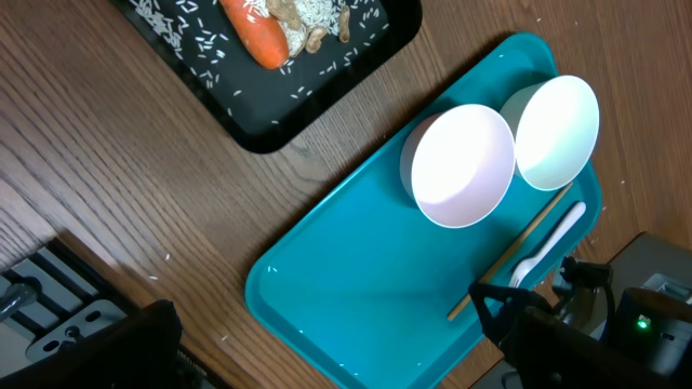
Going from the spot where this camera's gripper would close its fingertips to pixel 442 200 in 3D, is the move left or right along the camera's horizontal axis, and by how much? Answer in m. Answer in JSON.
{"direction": "right", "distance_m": 0.103}

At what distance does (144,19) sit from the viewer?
0.25m

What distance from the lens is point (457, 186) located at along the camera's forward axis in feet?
1.24

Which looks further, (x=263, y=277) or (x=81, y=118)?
(x=263, y=277)

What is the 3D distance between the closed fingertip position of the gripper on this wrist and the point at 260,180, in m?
0.24

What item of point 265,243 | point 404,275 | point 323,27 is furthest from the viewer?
point 404,275

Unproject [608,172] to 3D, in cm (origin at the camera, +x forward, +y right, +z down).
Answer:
(49.0, 36.8, -3.3)

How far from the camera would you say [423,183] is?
1.207 feet

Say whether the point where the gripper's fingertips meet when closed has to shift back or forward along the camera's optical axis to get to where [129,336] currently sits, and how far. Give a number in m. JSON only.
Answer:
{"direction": "back", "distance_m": 0.021}

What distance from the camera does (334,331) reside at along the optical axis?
38.9 cm

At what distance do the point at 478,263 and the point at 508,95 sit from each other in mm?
204

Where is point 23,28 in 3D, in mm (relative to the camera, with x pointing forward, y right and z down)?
(231, -214, -111)

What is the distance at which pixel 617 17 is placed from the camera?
41.9 cm

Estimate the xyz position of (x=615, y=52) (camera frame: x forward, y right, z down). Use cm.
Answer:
(43.3, 33.6, -17.9)

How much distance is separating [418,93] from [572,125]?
0.610 feet

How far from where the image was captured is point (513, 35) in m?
0.37

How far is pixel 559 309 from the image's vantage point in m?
0.35

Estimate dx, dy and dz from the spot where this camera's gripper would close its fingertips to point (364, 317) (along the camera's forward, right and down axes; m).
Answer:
(0.304, 0.022, 0.105)

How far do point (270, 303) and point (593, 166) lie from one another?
0.46m

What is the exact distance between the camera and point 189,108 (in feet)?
0.92

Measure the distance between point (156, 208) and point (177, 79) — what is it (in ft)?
0.35

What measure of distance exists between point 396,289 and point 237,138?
0.803 ft

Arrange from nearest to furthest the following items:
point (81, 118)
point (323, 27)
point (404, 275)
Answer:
point (81, 118) → point (323, 27) → point (404, 275)

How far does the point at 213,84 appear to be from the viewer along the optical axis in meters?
0.28

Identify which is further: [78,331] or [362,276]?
[362,276]

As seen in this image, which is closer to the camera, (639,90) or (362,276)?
(362,276)

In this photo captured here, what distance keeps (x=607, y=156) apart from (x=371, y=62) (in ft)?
1.25
